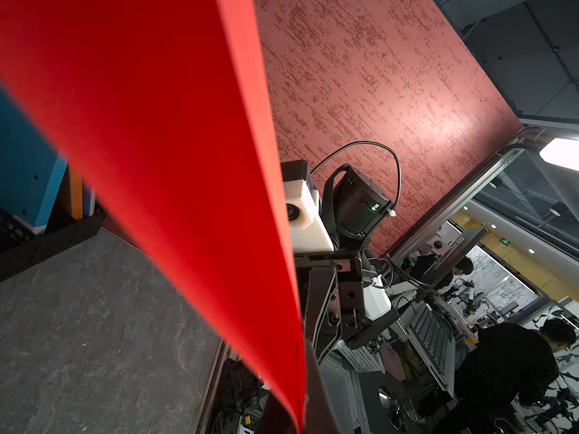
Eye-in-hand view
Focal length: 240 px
Q: From the camera's point of view, is point x=312, y=394 or point x=445, y=128 farther away?
A: point x=445, y=128
Q: Estimate depth: point x=168, y=383. In cm, please. Leave out the unit.
A: 55.0
Q: I'm trying to tell which is farther from the camera, point x=313, y=136 or point x=24, y=165.
A: point x=313, y=136
Q: Find the depth of point x=388, y=88. In cm, please. Leave out the unit.
A: 59.2
Q: the depth at point x=447, y=25 in cm? Leave out the unit.
A: 53.4
Q: dist point x=447, y=25 to point x=388, y=88 in cm? Leave out the unit.
A: 16.7
